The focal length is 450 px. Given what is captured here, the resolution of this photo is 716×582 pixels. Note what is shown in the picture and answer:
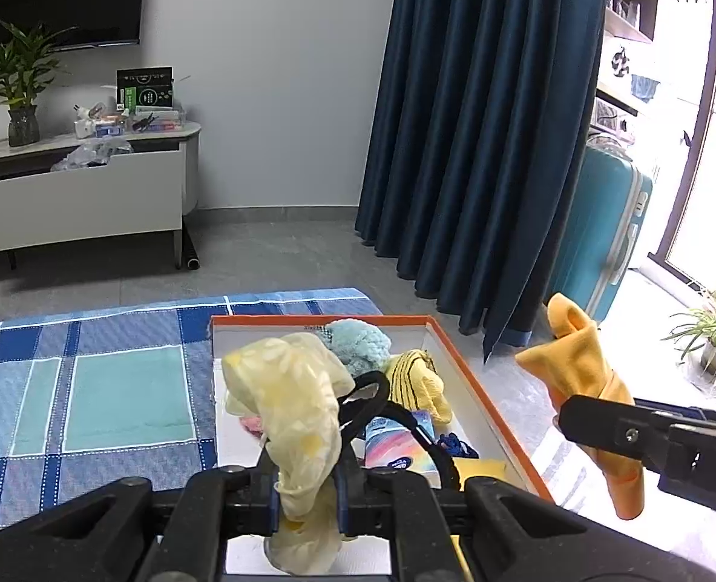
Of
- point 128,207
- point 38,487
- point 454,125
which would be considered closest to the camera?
point 38,487

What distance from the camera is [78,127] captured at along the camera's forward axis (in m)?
1.056

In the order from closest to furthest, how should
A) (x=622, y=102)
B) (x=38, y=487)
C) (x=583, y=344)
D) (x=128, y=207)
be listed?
(x=583, y=344)
(x=38, y=487)
(x=128, y=207)
(x=622, y=102)

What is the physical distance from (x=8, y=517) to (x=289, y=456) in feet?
0.943

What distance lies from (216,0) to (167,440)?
5.035 feet

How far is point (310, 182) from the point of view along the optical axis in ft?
5.990

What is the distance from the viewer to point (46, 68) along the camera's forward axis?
3.294 ft

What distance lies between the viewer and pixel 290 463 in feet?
0.312

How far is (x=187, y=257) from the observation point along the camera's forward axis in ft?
4.682

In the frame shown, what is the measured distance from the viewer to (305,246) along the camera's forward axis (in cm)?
167.7

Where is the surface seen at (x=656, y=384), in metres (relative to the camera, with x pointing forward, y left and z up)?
(1.283, -1.041, -0.280)

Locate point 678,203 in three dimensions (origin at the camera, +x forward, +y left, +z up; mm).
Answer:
(2108, -1880, 567)

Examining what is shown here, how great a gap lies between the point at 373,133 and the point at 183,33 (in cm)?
79.6

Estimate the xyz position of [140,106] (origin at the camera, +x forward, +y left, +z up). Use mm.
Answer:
(1295, 702, 642)

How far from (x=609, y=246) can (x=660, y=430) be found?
1.334 metres

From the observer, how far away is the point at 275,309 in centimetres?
52.5

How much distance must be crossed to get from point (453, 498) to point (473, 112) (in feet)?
4.139

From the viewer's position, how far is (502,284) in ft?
3.767

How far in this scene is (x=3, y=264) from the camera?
1.229m

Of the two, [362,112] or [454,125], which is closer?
[454,125]

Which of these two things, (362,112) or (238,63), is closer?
(238,63)

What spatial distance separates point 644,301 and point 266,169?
1869 mm
